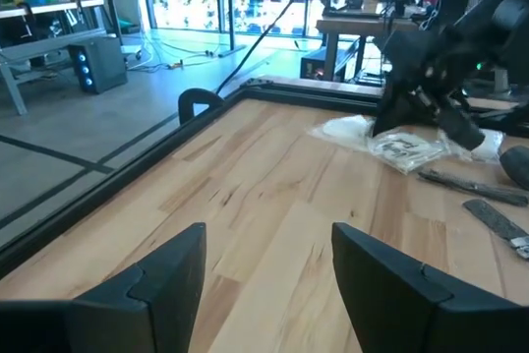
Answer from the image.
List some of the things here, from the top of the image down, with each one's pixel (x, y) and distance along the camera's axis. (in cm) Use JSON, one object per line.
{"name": "black computer tower", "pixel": [313, 63], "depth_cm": 230.8}
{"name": "black computer tower", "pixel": [99, 65], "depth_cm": 338.7}

